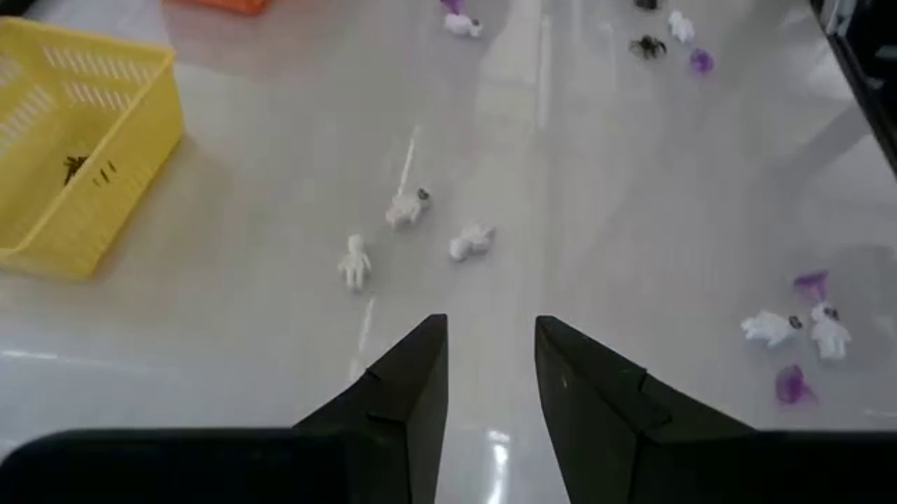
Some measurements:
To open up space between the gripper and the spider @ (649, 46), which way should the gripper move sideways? left
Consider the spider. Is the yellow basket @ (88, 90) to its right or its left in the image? left
